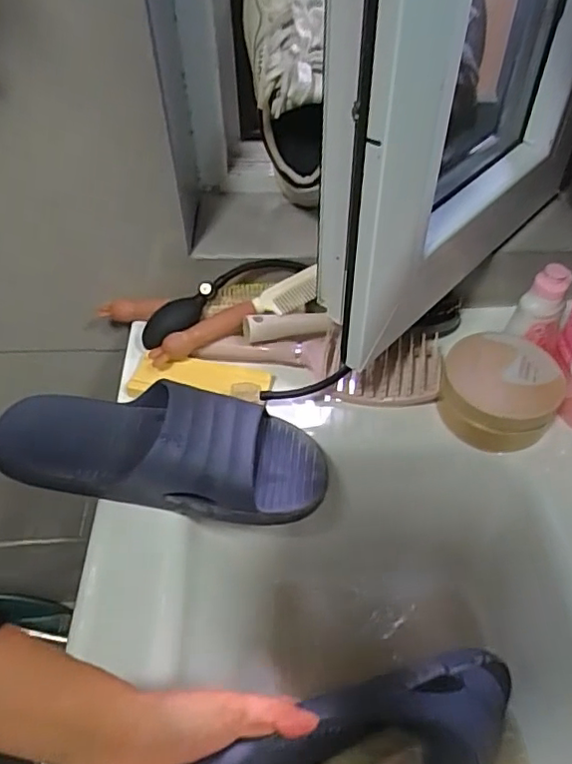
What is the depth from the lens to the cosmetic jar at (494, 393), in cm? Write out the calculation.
Edges: (439, 393), (566, 393)
Physical size across the line of sight ~ 11.9 cm
Size in pixels = 566 - 439 = 127 px
Focal length ~ 580 px
Distance = focal length * physical size / size in pixels = 580 * 11.9 / 127 = 54.3 cm
